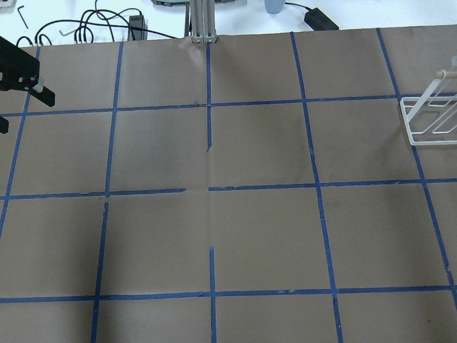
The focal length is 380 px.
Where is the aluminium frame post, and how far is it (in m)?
(203, 11), 0.971 m
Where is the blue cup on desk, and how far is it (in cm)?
(272, 6), 117.9 cm
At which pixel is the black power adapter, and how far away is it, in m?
(314, 17), 1.163 m
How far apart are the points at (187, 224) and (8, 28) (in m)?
0.947
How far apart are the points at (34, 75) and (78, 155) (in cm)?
50.1
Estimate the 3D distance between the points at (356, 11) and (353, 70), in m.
0.333
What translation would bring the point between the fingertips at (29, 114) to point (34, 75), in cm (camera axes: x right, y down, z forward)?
3.9, -3.0, -7.4
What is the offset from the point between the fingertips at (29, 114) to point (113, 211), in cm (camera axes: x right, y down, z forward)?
3.5, 14.9, 34.7
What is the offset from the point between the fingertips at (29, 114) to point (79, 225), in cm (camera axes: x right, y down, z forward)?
-3.9, 18.1, 34.1
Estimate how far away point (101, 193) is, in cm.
89.7
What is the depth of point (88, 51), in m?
1.086
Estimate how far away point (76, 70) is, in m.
1.055
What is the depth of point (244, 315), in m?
0.767
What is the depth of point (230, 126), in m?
0.951
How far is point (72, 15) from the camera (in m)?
1.256
